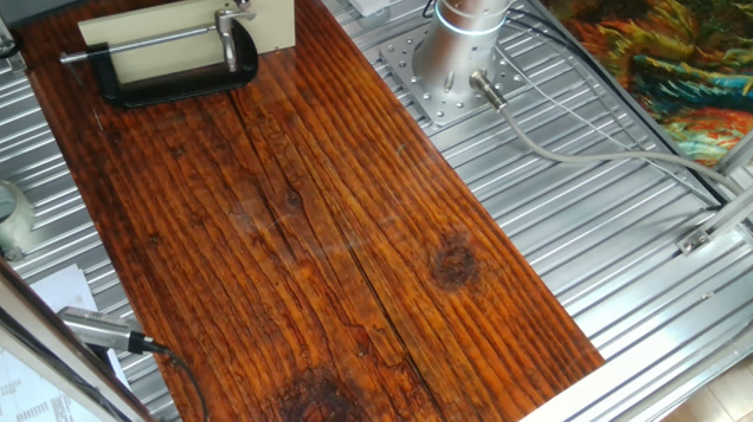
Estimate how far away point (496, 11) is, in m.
1.069
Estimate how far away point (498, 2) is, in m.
1.047
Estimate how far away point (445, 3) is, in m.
1.091
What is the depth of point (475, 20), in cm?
107.7
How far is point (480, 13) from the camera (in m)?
1.063
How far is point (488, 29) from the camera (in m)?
1.103
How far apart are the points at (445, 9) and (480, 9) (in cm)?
6.6
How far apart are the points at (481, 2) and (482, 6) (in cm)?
1.0
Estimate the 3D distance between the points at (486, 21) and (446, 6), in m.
0.073
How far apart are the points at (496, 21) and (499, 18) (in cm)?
0.6
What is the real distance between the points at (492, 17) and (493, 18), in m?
0.007
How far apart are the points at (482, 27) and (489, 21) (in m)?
0.015
